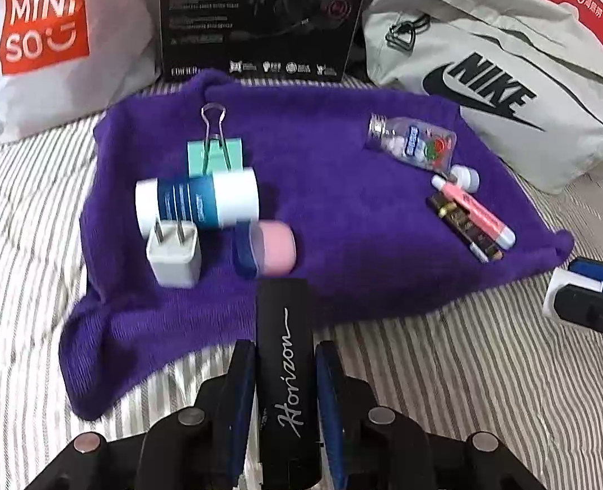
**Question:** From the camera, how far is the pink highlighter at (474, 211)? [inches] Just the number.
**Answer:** 10.3

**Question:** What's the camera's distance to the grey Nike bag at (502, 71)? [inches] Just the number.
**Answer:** 11.1

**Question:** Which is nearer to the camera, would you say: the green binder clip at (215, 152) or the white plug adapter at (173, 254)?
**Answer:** white plug adapter

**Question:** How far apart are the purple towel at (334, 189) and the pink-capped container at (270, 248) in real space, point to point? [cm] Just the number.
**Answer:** 8.9

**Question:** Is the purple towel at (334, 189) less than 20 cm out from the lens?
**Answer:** no

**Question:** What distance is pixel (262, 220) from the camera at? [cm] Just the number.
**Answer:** 21.1

